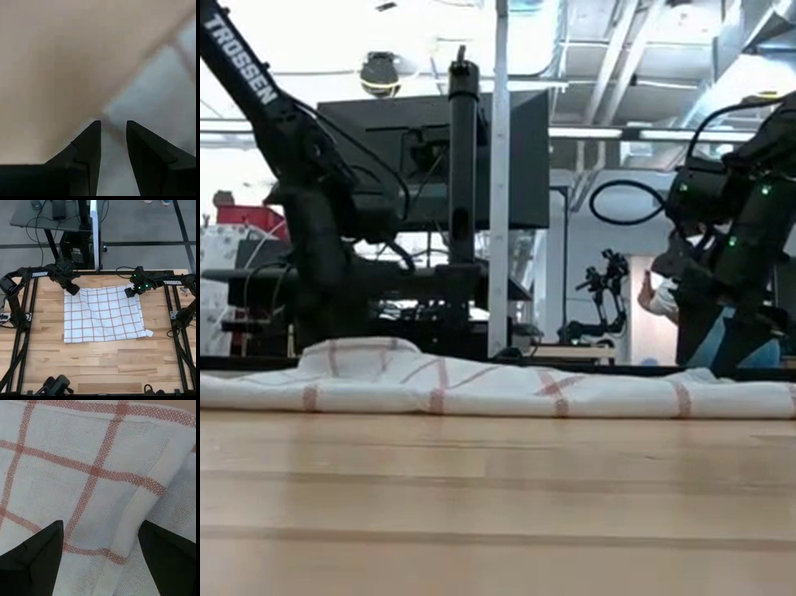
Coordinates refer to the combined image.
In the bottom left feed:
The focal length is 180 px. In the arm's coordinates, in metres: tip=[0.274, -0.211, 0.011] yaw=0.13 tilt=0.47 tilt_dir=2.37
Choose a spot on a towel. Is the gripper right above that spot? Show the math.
Towel: pixel (50, 481)
Going straight down, the gripper lands at: (108, 525)
Error right in the image ~ -0.045 m
Error up in the image ~ 0.032 m
Image right, in the arm's axes = (cos(yaw), sin(yaw)) = (cos(0.13), sin(0.13)) = (0.992, 0.130)
Image up, in the arm's axes = (-sin(yaw), cos(yaw)) = (-0.130, 0.992)
Move = error right * image right + error up * image up = -0.045 * (0.992, 0.130) + 0.032 * (-0.130, 0.992) = (-0.049, 0.026) m
New position = tip + move = (0.274, -0.211) + (-0.049, 0.026) = (0.225, -0.185) m
Length of the move = sqrt((-0.049)**2 + 0.026**2) = 0.055 m
Lined up (within 0.02 m)? 0.055 >= 0.02, so no
